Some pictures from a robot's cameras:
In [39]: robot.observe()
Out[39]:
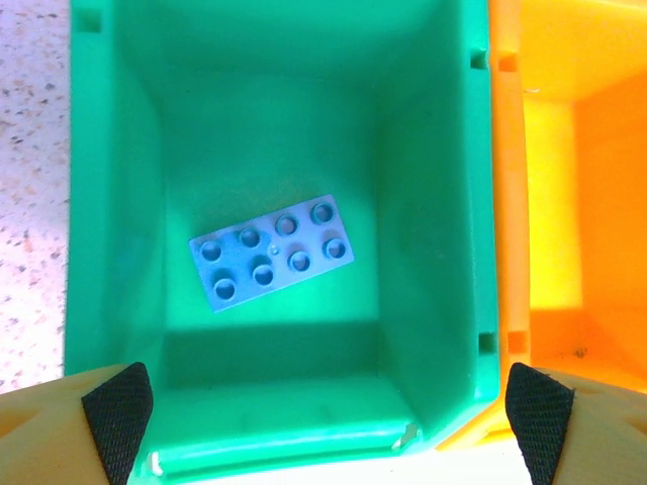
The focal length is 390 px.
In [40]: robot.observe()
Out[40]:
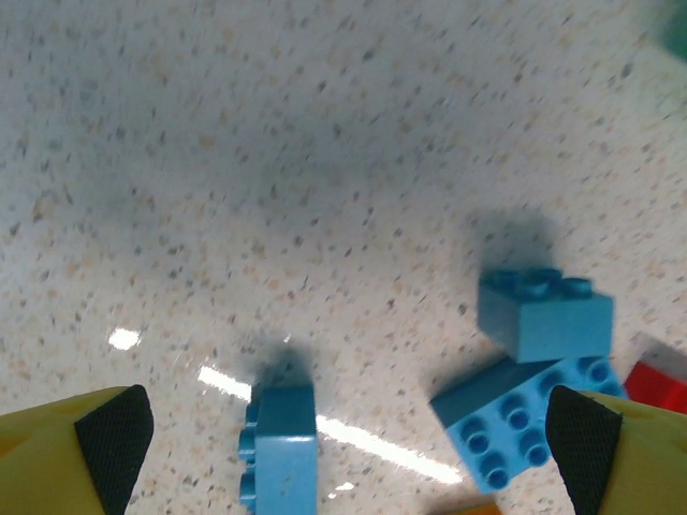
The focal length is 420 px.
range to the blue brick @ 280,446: 12.6 centimeters.
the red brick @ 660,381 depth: 15.8 centimeters.
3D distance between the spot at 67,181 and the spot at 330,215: 8.8 centimeters.
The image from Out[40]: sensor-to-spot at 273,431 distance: 12.8 centimeters.
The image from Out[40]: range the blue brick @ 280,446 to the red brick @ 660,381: 14.4 centimeters.
